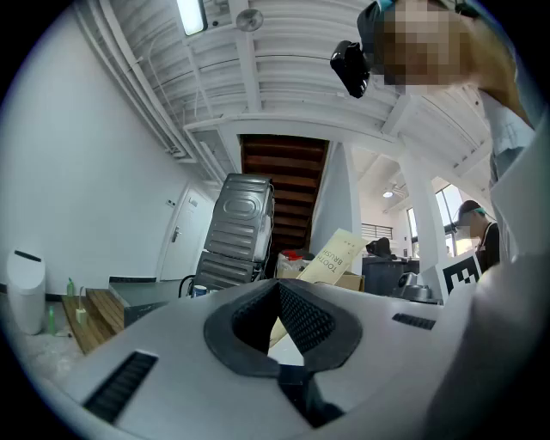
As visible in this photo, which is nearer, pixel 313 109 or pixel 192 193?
pixel 313 109

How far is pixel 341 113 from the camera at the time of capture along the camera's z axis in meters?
1.256

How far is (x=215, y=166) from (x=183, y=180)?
0.753m

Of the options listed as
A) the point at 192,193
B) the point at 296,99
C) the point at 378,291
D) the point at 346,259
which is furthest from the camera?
the point at 192,193

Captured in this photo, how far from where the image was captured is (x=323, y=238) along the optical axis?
6.098ft

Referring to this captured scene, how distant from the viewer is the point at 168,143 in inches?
63.50

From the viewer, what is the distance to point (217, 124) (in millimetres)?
1396

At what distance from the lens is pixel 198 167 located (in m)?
2.470

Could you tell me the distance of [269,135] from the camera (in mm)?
1751

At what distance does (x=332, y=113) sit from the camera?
128.2cm

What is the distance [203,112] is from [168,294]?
3028mm

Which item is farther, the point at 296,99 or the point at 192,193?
the point at 192,193

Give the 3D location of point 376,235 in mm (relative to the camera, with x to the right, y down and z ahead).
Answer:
(2892, 526, 3177)

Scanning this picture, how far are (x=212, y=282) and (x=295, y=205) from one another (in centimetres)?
182.6

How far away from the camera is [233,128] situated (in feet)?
4.783

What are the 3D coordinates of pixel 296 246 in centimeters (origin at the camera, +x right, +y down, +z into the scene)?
(46.9, 67.1, 289.4)

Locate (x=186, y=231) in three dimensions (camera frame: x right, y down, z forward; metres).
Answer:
(-1.997, 0.331, 2.559)

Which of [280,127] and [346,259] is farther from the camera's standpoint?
[280,127]

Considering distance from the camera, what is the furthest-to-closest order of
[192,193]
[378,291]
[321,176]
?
[192,193], [321,176], [378,291]

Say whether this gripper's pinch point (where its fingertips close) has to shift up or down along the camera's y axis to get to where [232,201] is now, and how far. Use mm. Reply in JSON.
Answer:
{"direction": "up", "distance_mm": 202}

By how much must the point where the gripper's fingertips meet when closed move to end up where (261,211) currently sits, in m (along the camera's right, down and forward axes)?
(-0.141, -0.099, 1.063)

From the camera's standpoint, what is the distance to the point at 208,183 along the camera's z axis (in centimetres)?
286.9

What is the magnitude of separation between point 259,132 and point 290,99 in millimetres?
565

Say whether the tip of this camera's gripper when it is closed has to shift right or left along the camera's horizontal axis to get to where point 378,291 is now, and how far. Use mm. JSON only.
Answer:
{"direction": "right", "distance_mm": 917}

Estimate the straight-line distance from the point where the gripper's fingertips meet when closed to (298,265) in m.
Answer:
0.940

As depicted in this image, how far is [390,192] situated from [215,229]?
3.628 m

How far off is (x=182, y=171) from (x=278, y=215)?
2139mm
